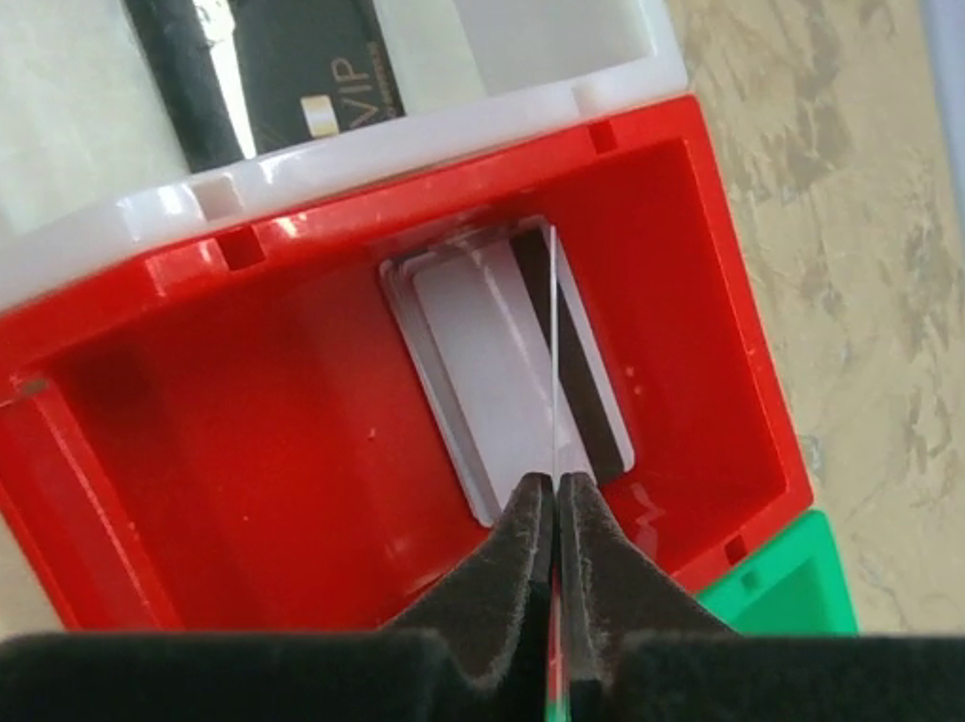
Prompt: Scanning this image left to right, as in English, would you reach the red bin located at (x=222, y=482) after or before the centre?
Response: before

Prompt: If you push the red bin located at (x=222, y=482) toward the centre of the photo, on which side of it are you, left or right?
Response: left

